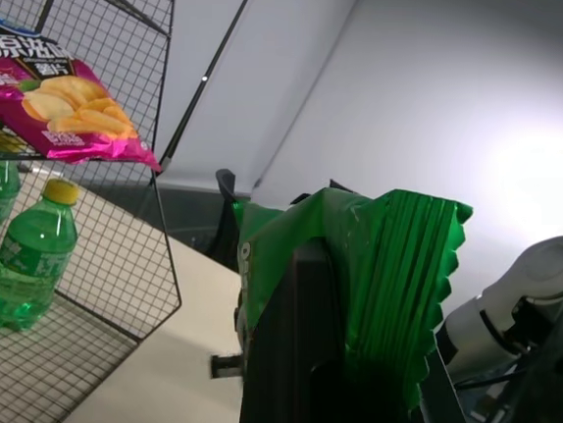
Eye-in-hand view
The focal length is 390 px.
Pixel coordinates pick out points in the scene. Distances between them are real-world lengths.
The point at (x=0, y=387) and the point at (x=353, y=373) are 38.3 centimetres apart.
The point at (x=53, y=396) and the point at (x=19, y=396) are 2.6 centimetres apart.
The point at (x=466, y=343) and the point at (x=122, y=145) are 35.7 centimetres apart.
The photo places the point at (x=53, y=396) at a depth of 34.2 centimetres.
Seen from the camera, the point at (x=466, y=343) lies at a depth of 35.5 centimetres.
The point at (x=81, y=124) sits 30.4 centimetres from the camera.
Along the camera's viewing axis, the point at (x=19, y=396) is 32.8 centimetres out.
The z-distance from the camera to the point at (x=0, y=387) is 32.8 centimetres.
